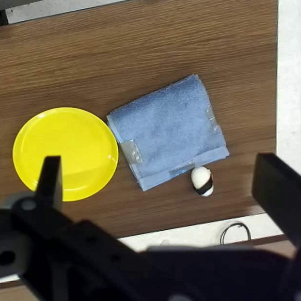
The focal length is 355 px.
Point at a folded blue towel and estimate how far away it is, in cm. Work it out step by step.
Location: (175, 127)
Edges: (124, 153), (214, 114)
Span in the image = √((214 - 124)² + (153 - 114)²) = 98 px
Physical span ≈ 16.9 cm
Distance from the camera = focal length × physical span / span in the image = 355 × 16.9 / 98 = 61.2 cm
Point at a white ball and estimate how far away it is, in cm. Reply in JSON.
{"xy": [201, 176], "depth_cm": 65.5}
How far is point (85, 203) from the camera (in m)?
0.680
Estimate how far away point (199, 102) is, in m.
0.605
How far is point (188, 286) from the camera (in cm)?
7.4
